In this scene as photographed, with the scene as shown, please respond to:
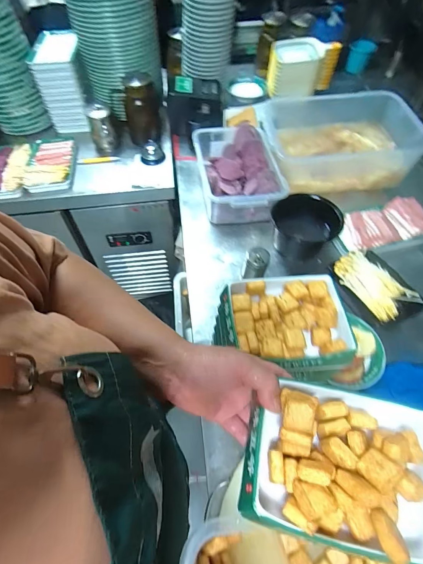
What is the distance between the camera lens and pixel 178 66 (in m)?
1.186

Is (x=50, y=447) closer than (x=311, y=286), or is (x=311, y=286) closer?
(x=50, y=447)

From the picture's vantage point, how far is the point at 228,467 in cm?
51.6

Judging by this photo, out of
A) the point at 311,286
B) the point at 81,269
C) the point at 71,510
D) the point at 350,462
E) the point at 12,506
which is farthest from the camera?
the point at 311,286

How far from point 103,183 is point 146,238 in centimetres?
23.9

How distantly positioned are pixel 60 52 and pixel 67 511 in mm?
1258

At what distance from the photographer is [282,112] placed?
1101 mm

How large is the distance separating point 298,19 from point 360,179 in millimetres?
808

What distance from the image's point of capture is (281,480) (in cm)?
25.8

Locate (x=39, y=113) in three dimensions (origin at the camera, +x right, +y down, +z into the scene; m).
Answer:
(-0.576, -0.552, 0.976)

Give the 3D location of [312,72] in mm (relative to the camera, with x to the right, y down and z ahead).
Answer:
(320, -677, 1047)

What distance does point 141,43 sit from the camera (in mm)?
1009

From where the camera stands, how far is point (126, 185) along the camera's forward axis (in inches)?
35.05

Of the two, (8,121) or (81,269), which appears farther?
(8,121)

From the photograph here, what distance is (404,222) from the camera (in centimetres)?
81.5

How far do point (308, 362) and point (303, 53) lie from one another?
129.8cm

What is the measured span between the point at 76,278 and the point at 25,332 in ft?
0.465

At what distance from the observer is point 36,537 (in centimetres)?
15.0

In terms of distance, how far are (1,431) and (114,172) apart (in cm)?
90.6

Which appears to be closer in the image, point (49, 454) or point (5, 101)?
point (49, 454)

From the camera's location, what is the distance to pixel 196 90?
3.349ft

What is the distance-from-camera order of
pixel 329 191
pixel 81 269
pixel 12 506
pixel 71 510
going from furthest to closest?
pixel 329 191, pixel 81 269, pixel 71 510, pixel 12 506

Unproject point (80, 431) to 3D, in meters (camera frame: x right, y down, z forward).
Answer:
(-0.083, 0.094, 0.179)
